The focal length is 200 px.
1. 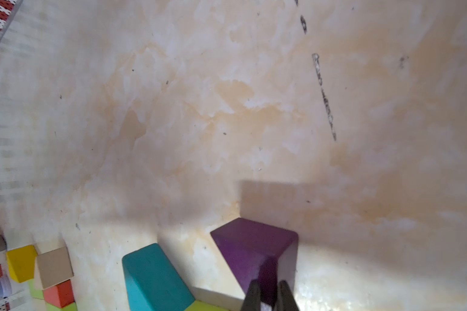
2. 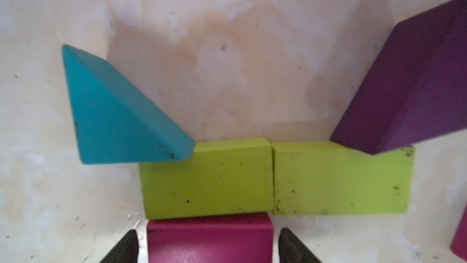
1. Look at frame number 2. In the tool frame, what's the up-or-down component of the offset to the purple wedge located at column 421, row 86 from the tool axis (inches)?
2.8 up
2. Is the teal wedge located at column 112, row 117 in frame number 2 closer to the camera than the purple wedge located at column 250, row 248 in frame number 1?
Yes.
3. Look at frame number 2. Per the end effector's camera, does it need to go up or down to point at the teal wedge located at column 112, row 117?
up
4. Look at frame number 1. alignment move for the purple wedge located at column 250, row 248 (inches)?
0.3 to the left, then 0.7 up
